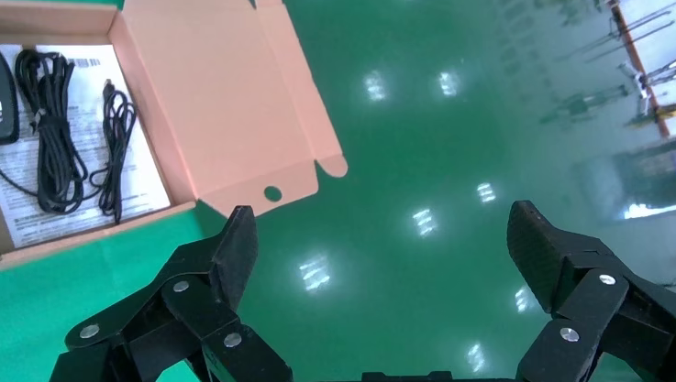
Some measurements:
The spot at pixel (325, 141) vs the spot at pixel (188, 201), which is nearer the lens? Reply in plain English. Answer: Of the spot at pixel (325, 141) and the spot at pixel (188, 201), the one in front from the camera's view is the spot at pixel (188, 201).
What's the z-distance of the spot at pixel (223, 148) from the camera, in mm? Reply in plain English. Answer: Seen from the camera, the spot at pixel (223, 148) lies at a depth of 477 mm.
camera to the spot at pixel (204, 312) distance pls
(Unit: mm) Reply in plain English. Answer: The spot at pixel (204, 312) sits 92 mm from the camera.
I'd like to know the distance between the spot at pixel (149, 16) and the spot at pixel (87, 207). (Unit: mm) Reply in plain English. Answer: The spot at pixel (149, 16) and the spot at pixel (87, 207) are 225 mm apart.
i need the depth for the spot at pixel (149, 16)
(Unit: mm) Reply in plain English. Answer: In this image, the depth of the spot at pixel (149, 16) is roughly 467 mm.
